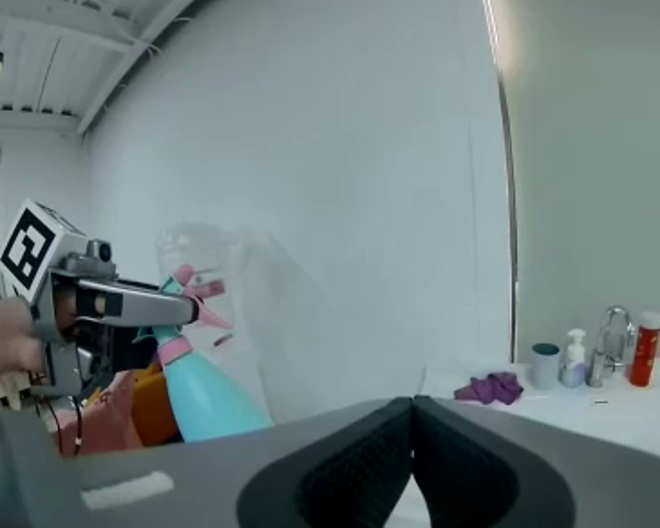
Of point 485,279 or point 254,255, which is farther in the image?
point 254,255

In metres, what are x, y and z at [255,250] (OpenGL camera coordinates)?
(-0.301, 0.054, -1.142)

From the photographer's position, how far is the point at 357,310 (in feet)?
3.00

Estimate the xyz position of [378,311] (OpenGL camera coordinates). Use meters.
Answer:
(0.153, -0.156, -0.870)

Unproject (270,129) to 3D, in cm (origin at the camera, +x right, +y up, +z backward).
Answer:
(-24.7, 51.0, -102.4)

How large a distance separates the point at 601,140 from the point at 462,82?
47.9 cm

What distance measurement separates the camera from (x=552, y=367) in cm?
52.2

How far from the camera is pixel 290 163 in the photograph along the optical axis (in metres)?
0.99

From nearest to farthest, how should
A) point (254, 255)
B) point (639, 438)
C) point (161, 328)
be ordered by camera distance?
1. point (161, 328)
2. point (639, 438)
3. point (254, 255)

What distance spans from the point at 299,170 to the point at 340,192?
19.3cm

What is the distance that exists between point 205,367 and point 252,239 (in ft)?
3.12

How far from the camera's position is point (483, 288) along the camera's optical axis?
674 mm

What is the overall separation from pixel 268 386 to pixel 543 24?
181.1cm

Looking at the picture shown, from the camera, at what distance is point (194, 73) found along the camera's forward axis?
1299 mm

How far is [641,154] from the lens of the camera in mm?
447

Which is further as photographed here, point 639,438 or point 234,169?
point 234,169

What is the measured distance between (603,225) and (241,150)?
1.36 m

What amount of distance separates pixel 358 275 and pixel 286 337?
0.44 meters

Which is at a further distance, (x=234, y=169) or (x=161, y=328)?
(x=234, y=169)

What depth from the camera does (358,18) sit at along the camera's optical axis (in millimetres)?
768

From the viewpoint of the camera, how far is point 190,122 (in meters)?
1.32

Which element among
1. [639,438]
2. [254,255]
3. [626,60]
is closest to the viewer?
[639,438]

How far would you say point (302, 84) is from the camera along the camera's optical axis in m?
0.92
